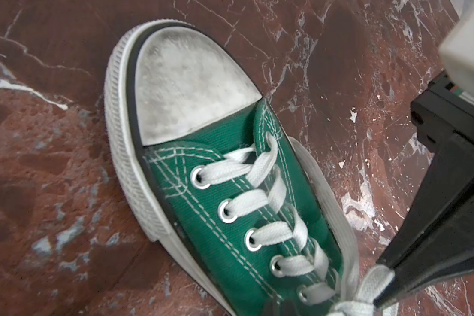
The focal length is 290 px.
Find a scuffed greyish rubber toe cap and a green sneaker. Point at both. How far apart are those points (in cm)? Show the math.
Scuffed greyish rubber toe cap: pixel (193, 87), depth ≈ 13.1 cm
Green sneaker: pixel (227, 191), depth ≈ 12.9 cm
Difference across the image ≈ 4.7 cm
Depth difference = 13.1 - 12.9 = 0.2 cm
Total distance = sqrt(difference across the image^2 + depth difference^2) = sqrt(4.7^2 + 0.2^2) = 4.7 cm
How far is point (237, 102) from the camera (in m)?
0.145
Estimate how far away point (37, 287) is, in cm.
11.5
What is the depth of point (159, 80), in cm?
12.4
